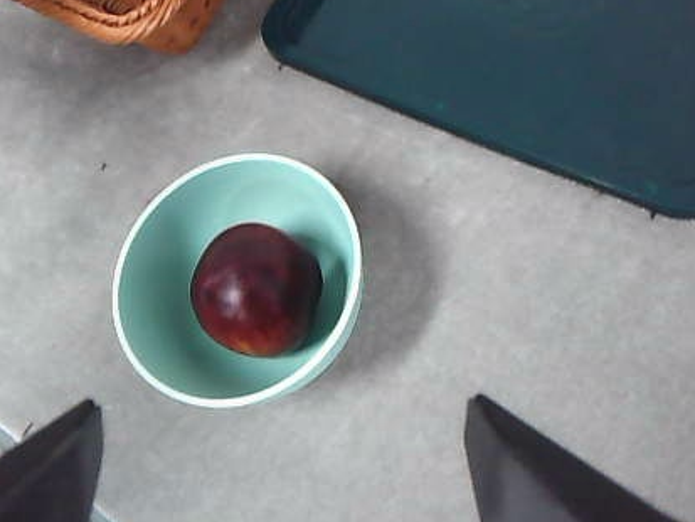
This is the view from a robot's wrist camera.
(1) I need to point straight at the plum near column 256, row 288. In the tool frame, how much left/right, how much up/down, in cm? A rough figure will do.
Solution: 1 to the left, 7 down
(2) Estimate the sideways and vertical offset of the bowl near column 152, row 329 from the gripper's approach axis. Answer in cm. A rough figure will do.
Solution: 6 to the left, 10 down
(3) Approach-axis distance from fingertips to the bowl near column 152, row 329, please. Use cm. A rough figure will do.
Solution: 22
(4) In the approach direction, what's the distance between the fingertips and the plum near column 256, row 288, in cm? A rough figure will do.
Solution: 20
